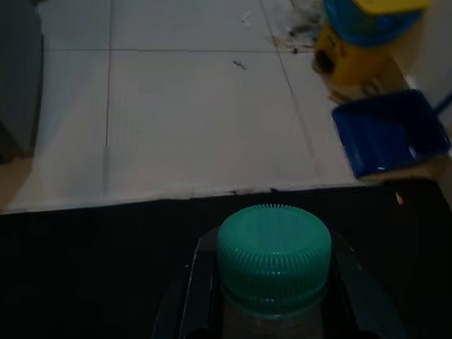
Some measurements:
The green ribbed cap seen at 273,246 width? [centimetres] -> 2.5 centimetres
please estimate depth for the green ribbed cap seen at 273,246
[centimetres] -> Maybe 6.8 centimetres.
